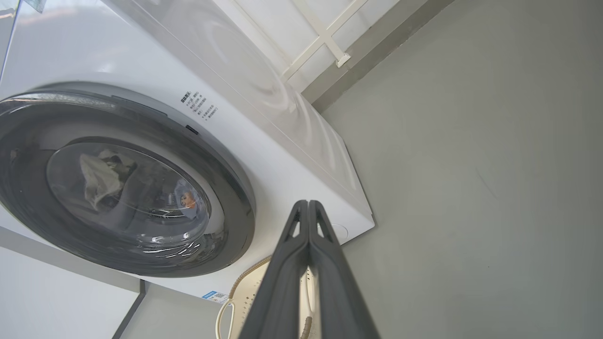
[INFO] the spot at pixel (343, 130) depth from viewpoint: 840 millimetres
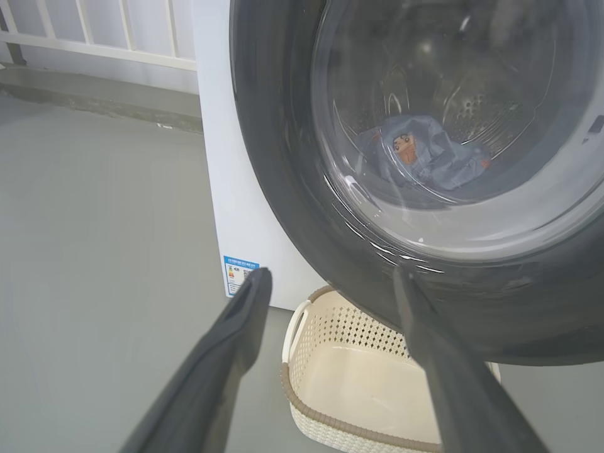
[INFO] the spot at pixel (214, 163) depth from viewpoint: 424 millimetres
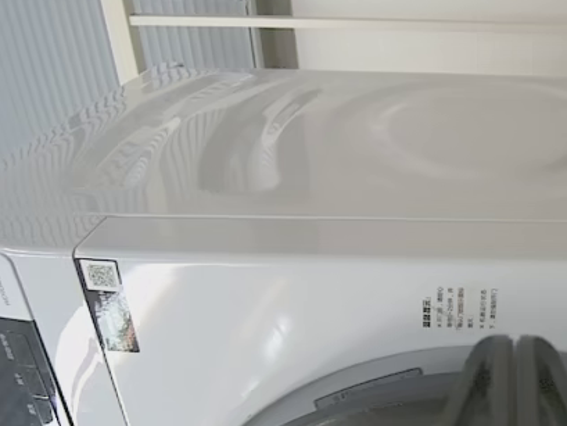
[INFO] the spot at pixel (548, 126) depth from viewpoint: 511 millimetres
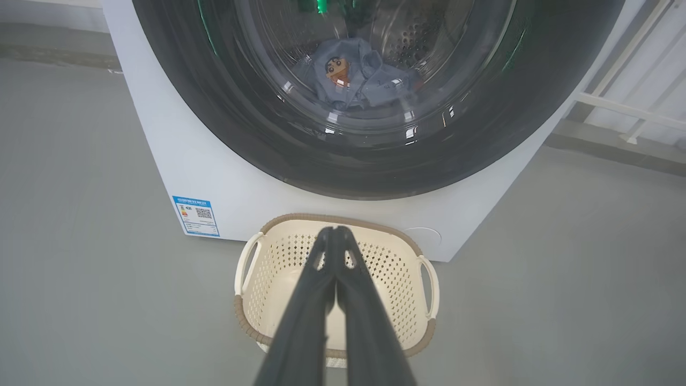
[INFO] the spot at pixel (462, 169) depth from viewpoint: 331 millimetres
